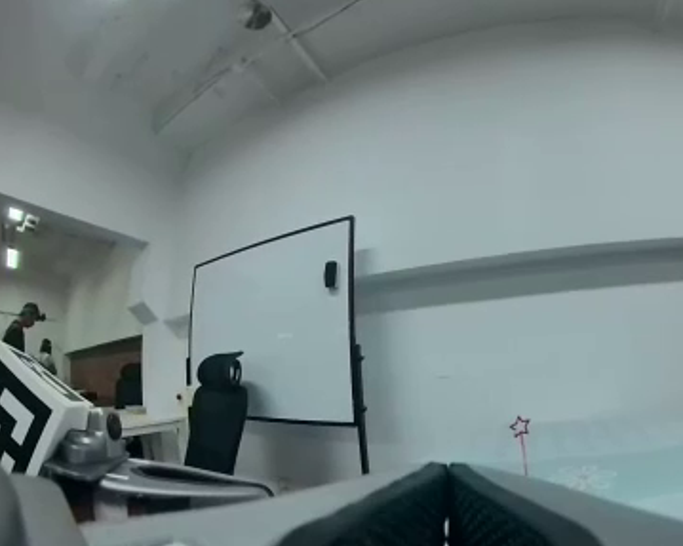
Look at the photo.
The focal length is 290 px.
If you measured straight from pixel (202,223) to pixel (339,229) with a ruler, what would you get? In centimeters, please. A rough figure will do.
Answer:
153 cm
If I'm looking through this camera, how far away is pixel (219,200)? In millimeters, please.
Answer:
2332 mm
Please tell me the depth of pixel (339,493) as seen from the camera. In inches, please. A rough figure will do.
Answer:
3 in
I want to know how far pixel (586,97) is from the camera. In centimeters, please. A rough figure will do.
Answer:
100 cm
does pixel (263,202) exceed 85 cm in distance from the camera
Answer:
yes
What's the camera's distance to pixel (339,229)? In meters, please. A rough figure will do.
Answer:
1.34 m
